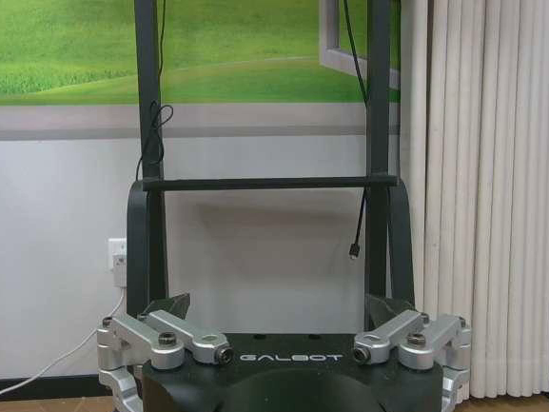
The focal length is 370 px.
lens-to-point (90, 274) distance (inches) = 37.2
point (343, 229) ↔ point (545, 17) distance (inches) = 26.0
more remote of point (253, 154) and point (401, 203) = point (253, 154)
